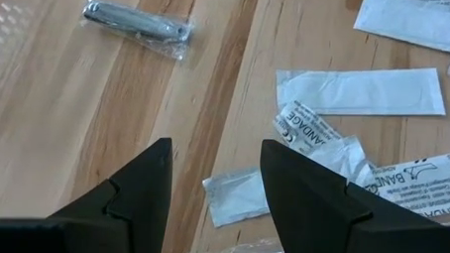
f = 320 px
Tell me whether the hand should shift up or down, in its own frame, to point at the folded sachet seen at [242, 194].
down
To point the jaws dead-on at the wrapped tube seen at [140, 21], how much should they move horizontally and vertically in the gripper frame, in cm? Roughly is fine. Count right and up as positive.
[-4, 3]
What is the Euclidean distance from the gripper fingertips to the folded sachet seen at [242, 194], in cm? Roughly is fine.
8
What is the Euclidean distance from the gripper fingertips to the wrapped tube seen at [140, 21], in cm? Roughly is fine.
14
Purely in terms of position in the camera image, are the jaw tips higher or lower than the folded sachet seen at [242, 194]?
higher
